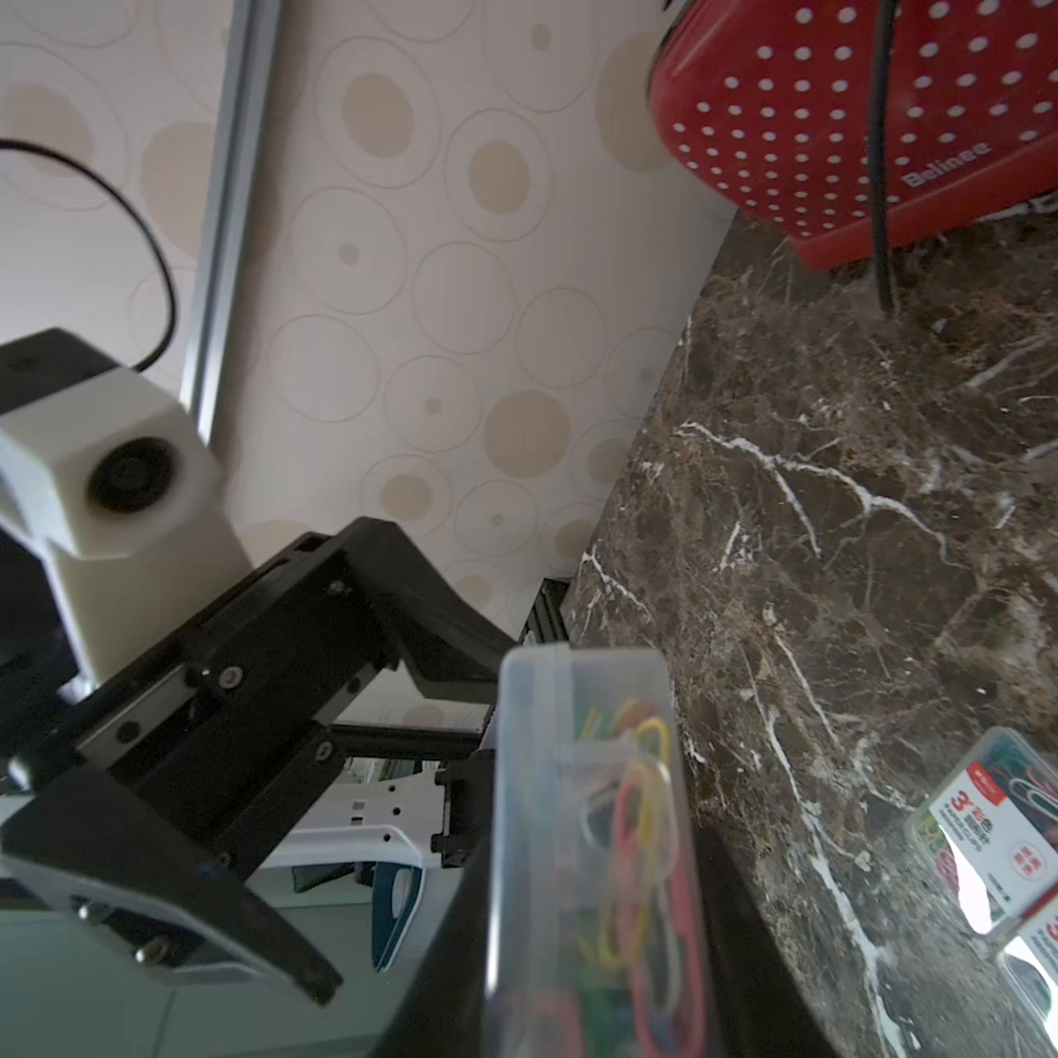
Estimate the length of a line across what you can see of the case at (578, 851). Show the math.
Actual size ≈ 2.3 cm
Edges: (492, 851), (691, 851)
Size in pixels = 691 - 492 = 199 px
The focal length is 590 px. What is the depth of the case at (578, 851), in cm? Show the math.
Distance = focal length · actual size / size in pixels = 590 · 2.3 / 199 = 6.8 cm
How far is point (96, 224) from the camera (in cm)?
49.2
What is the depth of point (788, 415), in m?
0.448
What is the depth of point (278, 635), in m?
0.188
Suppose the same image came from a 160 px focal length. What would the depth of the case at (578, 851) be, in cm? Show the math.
Distance = focal length · actual size / size in pixels = 160 · 2.3 / 199 = 1.8 cm
